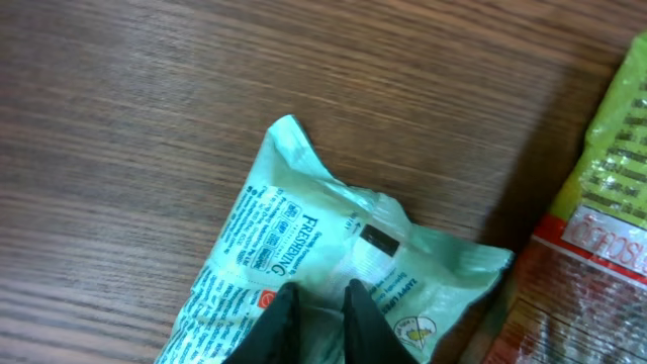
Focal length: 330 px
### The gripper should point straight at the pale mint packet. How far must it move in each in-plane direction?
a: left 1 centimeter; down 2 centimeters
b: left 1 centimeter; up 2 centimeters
b

